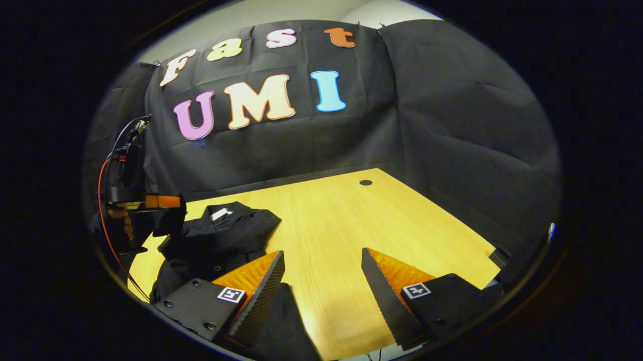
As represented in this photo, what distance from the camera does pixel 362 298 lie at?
218mm

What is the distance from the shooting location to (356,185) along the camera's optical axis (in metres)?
0.625

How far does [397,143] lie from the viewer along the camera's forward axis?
37.00 inches

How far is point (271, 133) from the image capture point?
79.6 centimetres

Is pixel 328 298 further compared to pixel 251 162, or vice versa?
pixel 251 162

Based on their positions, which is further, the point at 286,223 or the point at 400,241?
the point at 286,223

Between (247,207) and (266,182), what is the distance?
397mm

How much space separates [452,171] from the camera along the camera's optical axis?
2.129 feet

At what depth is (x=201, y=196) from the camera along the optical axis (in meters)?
0.881

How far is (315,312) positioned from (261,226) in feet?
0.927

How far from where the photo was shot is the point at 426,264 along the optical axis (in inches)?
9.91

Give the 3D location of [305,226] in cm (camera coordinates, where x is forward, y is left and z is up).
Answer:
(43.1, 3.5, -9.0)

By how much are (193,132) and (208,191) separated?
1.417 ft

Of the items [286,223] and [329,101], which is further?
[329,101]

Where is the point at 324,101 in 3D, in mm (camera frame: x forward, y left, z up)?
(747, -34, 572)

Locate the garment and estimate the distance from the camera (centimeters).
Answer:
(216, 240), 35.2 centimeters

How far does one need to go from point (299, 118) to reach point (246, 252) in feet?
2.482

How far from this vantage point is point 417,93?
653 millimetres

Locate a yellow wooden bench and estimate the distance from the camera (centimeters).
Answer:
(331, 225), 42.1 centimeters
